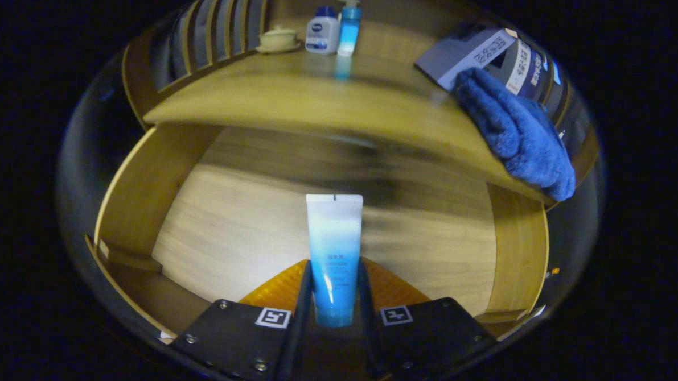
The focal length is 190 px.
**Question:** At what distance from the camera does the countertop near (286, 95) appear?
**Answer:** 13.8 cm.

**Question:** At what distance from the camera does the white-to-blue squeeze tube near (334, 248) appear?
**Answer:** 12.1 cm.

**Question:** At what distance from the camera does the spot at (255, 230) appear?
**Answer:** 17.4 cm.

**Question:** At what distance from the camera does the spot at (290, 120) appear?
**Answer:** 11.6 cm.

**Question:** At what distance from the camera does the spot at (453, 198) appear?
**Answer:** 23.2 cm.

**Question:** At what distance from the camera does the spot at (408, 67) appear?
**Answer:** 27.6 cm.

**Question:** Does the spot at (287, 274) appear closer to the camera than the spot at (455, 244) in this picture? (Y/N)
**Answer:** Y.

